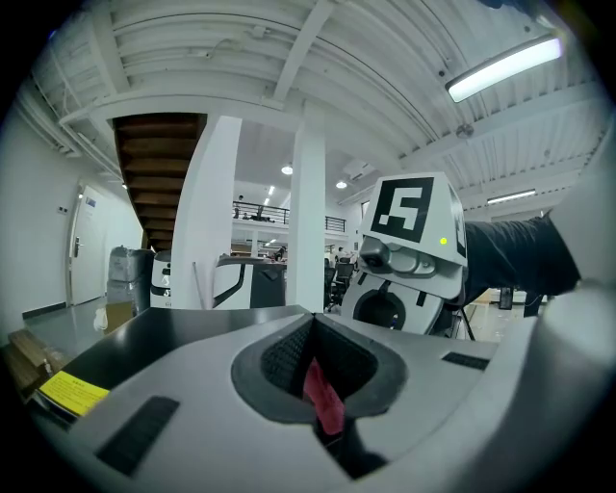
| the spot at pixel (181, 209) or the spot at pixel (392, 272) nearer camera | The spot at pixel (392, 272). |
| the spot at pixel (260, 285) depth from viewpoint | 49.7 inches. |
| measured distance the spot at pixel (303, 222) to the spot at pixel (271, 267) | 22.6 inches. |
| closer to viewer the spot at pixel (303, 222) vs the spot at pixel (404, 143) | The spot at pixel (303, 222). |
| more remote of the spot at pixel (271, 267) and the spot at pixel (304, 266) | The spot at pixel (271, 267). |
